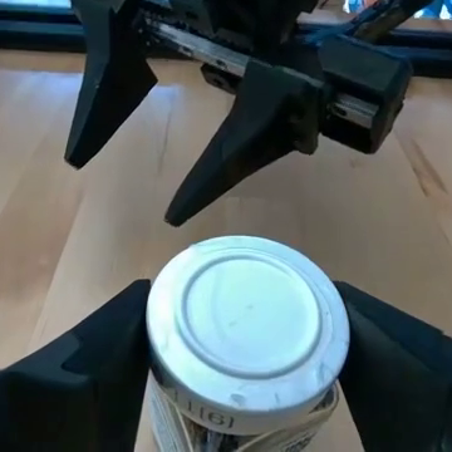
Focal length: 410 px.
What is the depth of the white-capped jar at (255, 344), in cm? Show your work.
Physical size ≈ 4.0 cm
Endpoints: (151, 344), (348, 344)
Apparent size = 348 − 151 = 197 px
Depth = focal length × physical size ÷ apparent size = 410 × 4.0 ÷ 197 = 8.3 cm
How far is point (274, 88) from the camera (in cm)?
16.3
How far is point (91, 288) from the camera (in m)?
0.219
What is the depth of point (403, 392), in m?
0.070
